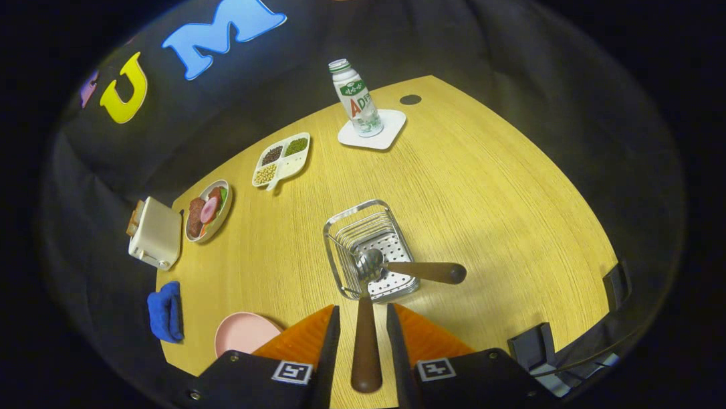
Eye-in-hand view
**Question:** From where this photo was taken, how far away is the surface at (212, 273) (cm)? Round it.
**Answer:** It's about 36 centimetres away.

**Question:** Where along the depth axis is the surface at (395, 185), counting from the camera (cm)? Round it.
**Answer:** Somewhere near 34 centimetres.

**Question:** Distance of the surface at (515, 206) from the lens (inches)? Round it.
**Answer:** It's 10 inches away.

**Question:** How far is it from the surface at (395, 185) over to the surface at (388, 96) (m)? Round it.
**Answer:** 0.35 metres or so.

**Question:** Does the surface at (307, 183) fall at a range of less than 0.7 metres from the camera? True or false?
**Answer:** True

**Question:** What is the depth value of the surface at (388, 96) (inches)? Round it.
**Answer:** 20 inches, roughly.

